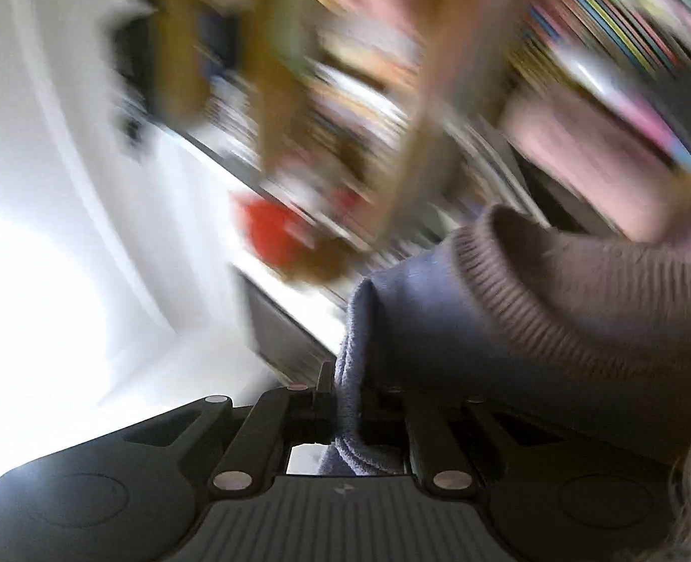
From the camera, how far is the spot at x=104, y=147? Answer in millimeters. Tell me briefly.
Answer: The camera sees the spot at x=104, y=147 at a depth of 1587 millimeters.
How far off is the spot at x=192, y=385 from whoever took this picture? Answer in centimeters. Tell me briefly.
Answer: From where the picture was taken, the spot at x=192, y=385 is about 272.5 centimeters away.
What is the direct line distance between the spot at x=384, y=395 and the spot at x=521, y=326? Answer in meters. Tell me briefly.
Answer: The distance separating the spot at x=384, y=395 and the spot at x=521, y=326 is roughly 0.039 meters.
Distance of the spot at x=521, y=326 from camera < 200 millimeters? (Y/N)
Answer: Y
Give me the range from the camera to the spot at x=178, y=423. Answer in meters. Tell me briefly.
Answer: The distance from the camera to the spot at x=178, y=423 is 0.076 meters.
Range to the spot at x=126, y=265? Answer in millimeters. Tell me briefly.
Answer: From the viewpoint of this photo, the spot at x=126, y=265 is 2245 millimeters away.
